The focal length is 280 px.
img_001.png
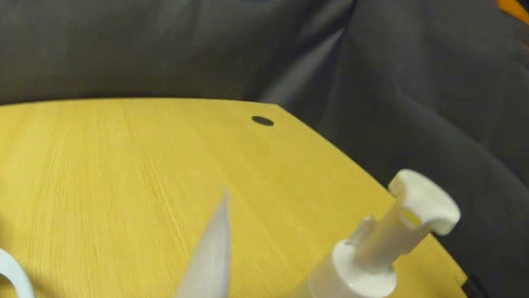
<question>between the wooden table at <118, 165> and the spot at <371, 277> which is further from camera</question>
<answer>wooden table at <118, 165></answer>
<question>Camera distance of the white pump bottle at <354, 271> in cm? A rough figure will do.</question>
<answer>14</answer>
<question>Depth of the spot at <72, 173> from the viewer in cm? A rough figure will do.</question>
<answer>29</answer>
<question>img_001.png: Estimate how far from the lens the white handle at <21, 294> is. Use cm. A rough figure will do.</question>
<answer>10</answer>
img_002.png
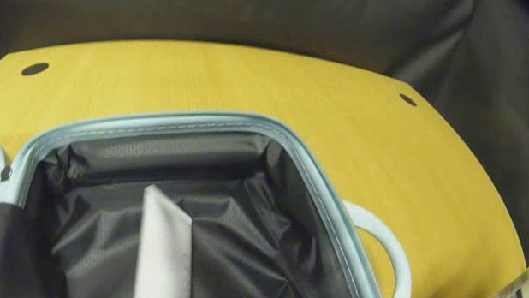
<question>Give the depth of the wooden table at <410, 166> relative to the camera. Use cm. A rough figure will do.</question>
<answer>42</answer>
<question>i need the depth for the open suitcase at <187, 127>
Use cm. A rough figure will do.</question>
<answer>20</answer>
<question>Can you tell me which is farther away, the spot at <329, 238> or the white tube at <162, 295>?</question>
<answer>spot at <329, 238></answer>
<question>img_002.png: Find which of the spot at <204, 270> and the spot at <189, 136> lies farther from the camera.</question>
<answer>spot at <189, 136></answer>
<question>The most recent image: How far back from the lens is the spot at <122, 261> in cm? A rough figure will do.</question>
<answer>16</answer>
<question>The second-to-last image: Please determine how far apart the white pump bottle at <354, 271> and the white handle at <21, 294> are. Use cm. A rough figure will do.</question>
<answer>21</answer>
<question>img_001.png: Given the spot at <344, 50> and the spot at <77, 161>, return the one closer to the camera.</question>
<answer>spot at <77, 161></answer>
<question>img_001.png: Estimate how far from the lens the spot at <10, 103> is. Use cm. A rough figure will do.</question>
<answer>40</answer>
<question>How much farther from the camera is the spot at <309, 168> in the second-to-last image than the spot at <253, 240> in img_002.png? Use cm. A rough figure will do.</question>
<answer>29</answer>
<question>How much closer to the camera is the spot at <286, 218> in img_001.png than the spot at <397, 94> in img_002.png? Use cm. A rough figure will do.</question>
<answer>33</answer>
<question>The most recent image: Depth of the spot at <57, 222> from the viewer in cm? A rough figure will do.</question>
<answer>16</answer>
